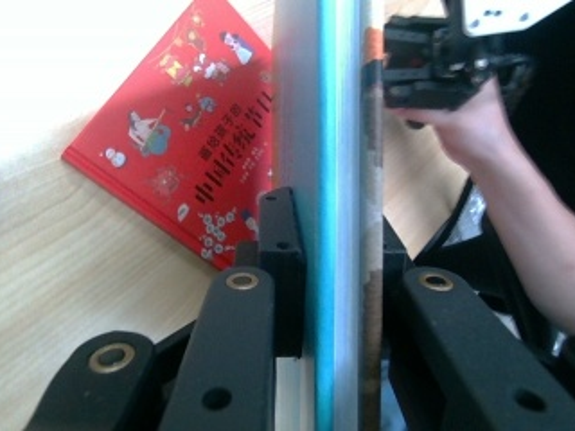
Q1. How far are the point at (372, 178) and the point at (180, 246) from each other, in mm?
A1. 245 mm

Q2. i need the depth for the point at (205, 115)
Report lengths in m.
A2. 0.294 m

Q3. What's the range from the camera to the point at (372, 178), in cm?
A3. 7.1 cm

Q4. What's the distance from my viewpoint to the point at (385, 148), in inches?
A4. 17.1 in

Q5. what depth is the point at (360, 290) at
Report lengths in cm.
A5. 7.1 cm

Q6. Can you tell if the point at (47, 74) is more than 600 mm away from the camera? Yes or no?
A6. No

